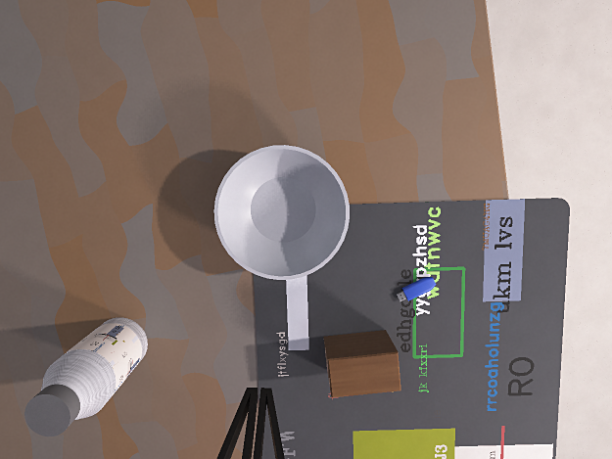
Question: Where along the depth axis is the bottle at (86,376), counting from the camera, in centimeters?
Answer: Roughly 29.7 cm from the viewpoint.

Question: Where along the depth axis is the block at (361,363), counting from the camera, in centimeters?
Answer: Roughly 34.4 cm from the viewpoint.

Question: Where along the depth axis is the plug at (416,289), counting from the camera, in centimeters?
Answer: Roughly 38.1 cm from the viewpoint.

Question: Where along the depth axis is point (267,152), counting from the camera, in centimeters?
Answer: Roughly 33.5 cm from the viewpoint.

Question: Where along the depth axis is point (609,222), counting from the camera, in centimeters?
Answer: Roughly 108.2 cm from the viewpoint.

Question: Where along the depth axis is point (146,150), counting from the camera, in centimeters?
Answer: Roughly 36.6 cm from the viewpoint.

